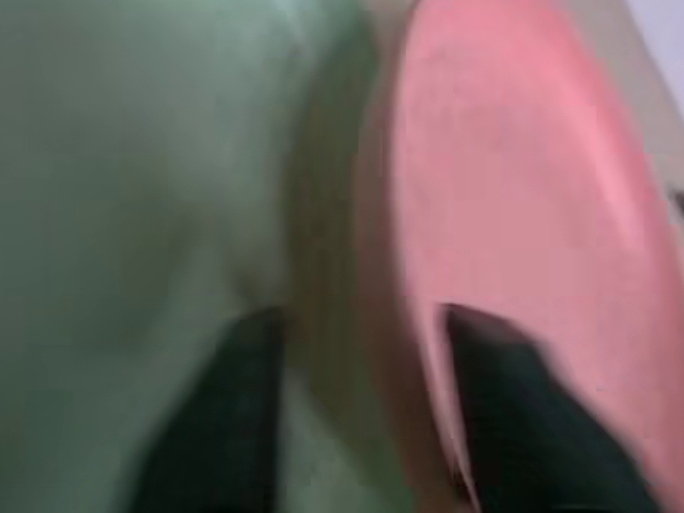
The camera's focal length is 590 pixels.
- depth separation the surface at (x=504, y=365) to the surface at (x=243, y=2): 6.9 cm
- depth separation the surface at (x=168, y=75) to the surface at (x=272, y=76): 2.5 cm
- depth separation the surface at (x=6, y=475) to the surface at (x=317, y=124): 7.1 cm
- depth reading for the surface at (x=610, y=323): 20.0 cm
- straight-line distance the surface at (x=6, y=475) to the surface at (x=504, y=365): 6.7 cm
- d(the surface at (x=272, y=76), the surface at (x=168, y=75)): 3.2 cm
